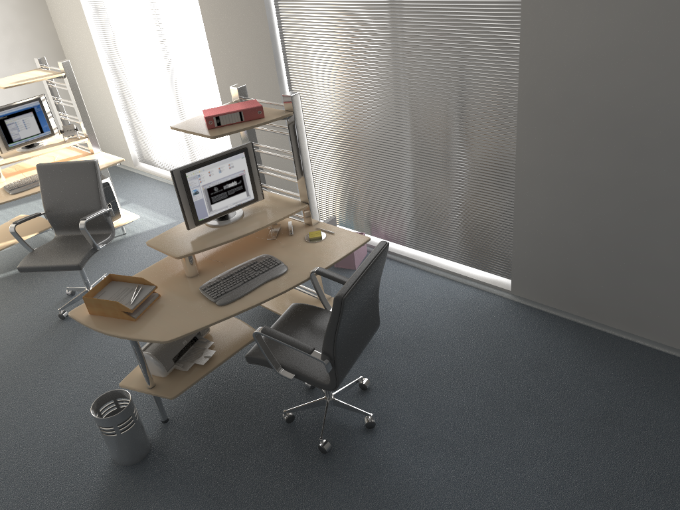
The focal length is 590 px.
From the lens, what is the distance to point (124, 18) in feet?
18.8

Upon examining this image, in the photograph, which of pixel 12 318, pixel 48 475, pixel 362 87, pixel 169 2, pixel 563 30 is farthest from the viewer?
pixel 169 2

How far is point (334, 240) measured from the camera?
3524 millimetres

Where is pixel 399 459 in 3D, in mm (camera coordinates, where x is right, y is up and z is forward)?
(304, -1045, 3014)

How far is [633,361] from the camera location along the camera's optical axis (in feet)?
11.1

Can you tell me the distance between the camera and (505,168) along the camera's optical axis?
3.67 m

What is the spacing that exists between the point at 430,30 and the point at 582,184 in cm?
129

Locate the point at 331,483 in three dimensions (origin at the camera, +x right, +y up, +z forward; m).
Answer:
(-0.04, -1.14, 2.94)

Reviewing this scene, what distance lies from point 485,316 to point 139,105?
4.43 metres

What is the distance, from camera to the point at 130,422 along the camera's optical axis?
10.2 ft

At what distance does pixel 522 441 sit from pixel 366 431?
811 mm

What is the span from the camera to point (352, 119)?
435cm

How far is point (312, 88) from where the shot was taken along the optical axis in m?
4.47

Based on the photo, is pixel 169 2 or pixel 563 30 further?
pixel 169 2

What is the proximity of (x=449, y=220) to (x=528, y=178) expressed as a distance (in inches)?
30.4

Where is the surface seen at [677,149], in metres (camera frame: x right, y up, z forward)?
(1.66, 0.52, 2.89)

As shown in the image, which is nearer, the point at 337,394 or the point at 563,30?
the point at 563,30

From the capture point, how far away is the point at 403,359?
11.9ft

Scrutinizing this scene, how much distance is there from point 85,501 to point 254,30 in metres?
3.38

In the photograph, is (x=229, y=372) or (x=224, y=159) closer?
(x=224, y=159)

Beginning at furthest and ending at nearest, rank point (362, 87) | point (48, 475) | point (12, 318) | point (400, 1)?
point (12, 318) > point (362, 87) > point (400, 1) > point (48, 475)

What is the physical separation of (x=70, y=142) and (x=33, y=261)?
156 centimetres

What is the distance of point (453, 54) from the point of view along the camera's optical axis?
3.54 m
